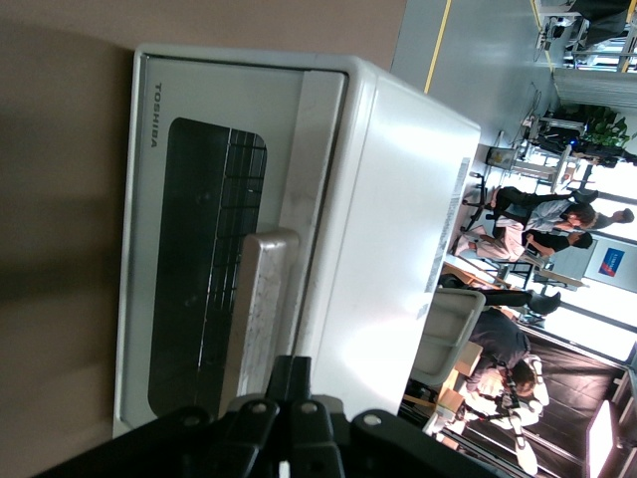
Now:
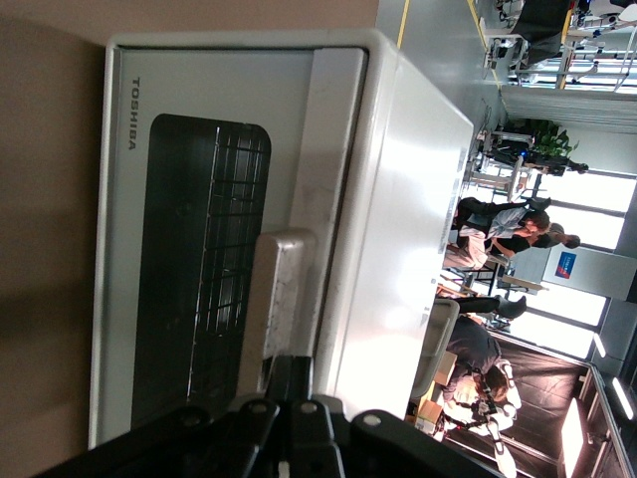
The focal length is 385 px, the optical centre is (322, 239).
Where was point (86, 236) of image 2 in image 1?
[115, 220]
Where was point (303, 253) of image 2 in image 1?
[285, 252]
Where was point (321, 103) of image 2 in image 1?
[308, 119]
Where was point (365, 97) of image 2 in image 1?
[345, 117]
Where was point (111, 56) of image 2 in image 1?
[138, 63]
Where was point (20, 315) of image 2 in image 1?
[59, 286]
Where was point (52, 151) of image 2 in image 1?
[87, 146]
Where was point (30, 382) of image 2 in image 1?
[67, 343]
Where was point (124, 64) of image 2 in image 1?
[149, 70]
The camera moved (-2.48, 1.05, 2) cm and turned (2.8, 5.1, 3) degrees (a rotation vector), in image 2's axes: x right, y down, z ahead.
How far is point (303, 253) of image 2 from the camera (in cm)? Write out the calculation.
Match in image 1: (285, 252)
Lens distortion: small
Corrected for the turn = (285, 252) rotated by (-2.8, -5.1, -3) degrees = (251, 274)
Shift in x = 251 - 303 = -52 px
Pixels from centre = 251 - 322 = -71 px
Depth = (focal length · move right - pixels from centre · move ahead) / shift = (385 · (-2.48) - (-71) · 2) / (-52) = (-954.8 - (-142)) / (-52) = -812.8 / (-52) = 15.6 cm
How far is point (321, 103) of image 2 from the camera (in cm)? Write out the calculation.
Match in image 1: (308, 119)
Lens distortion: small
Corrected for the turn = (308, 119) rotated by (-2.8, -5.1, -3) degrees = (268, 140)
Shift in x = 268 - 321 = -53 px
Pixels from centre = 268 - 322 = -54 px
Depth = (focal length · move right - pixels from centre · move ahead) / shift = (385 · (-2.48) - (-54) · 2) / (-53) = (-954.8 - (-108)) / (-53) = -846.8 / (-53) = 16.0 cm
